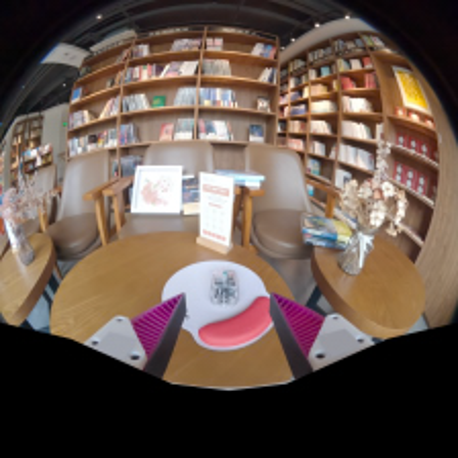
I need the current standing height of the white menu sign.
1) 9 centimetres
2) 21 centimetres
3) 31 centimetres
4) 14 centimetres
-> 2)
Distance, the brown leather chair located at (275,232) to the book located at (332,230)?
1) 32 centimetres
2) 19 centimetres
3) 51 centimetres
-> 1)
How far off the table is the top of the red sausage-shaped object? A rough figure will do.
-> 2 centimetres
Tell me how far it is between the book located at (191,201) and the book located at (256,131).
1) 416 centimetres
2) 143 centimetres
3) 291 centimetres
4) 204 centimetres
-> 2)
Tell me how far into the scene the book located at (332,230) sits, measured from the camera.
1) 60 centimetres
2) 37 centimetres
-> 1)
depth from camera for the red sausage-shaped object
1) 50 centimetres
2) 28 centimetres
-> 2)
